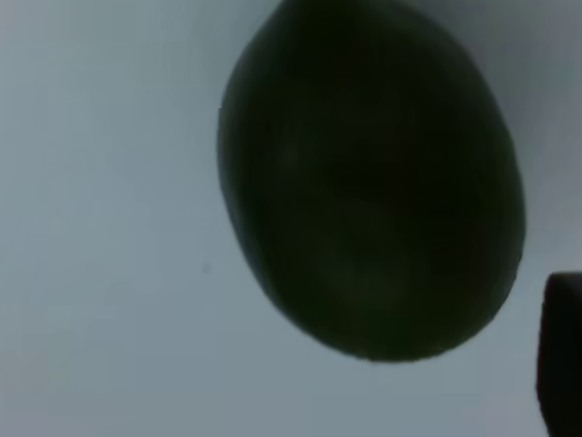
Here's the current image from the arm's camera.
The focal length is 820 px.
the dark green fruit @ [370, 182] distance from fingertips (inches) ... 1.5
